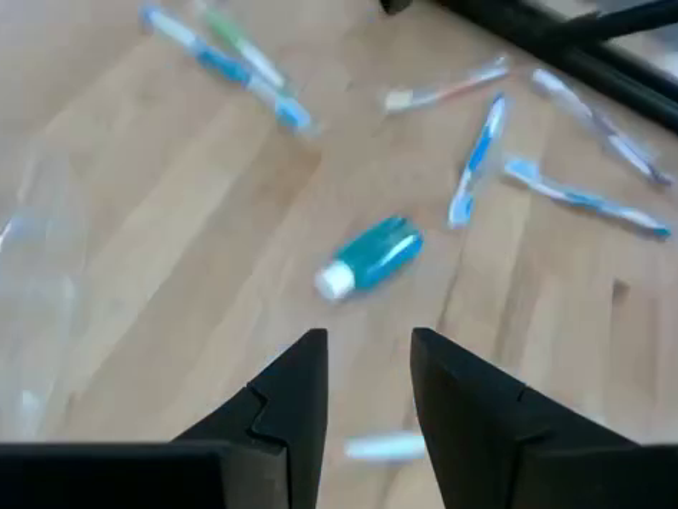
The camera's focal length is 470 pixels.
**Align with the toothbrush seen at (523,171): left or right?**
right

**Looking at this frame, how far are the fingertips from the white cap seen at (336,280)? Use mm. Number only.**
215

**find the forward offset of the toothbrush seen at (523,171) from the fingertips along the tool axis
Use mm. Number only.**
347

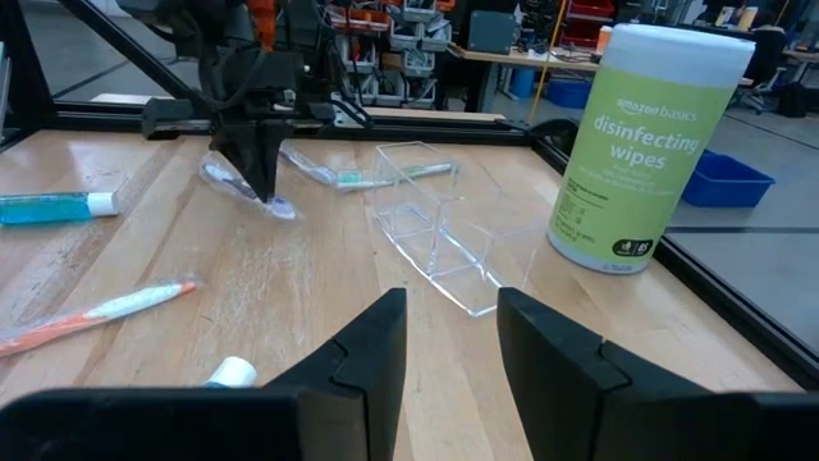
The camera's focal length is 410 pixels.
**Align with the small blue white-capped tube seen at (234,375): left or right?**
left

**find the forward offset of the small blue white-capped tube seen at (234,375) from the fingertips along the tool axis
Use mm. Number only.**
101

